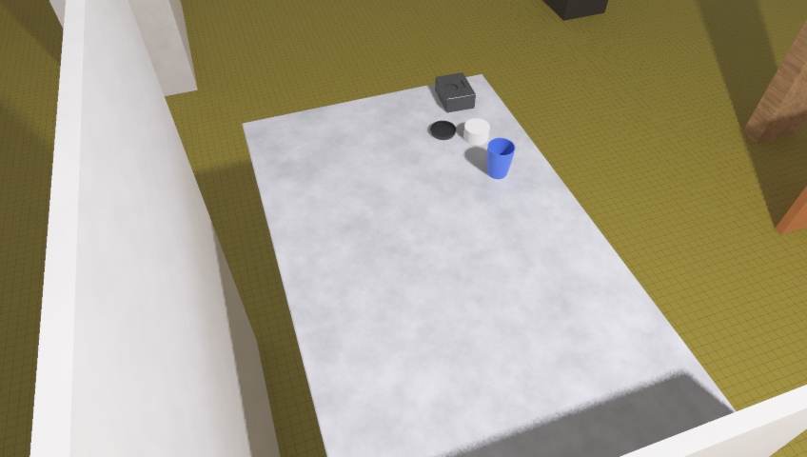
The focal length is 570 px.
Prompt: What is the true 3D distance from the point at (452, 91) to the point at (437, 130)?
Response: 99 mm

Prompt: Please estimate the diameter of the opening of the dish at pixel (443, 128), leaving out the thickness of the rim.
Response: 49 mm

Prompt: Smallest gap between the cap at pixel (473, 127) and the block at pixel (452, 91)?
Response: 65 mm

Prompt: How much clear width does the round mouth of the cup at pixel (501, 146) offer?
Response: 46 mm

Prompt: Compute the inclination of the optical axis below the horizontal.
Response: 49 deg

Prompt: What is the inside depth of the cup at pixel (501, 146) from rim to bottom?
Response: 61 mm

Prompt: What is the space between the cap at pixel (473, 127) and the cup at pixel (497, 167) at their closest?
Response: 60 mm

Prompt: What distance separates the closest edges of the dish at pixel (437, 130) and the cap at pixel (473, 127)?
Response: 16 mm

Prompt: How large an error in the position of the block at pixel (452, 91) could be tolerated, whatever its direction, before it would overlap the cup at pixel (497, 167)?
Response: 174 mm

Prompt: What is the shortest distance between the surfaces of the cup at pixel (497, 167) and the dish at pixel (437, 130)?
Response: 105 mm

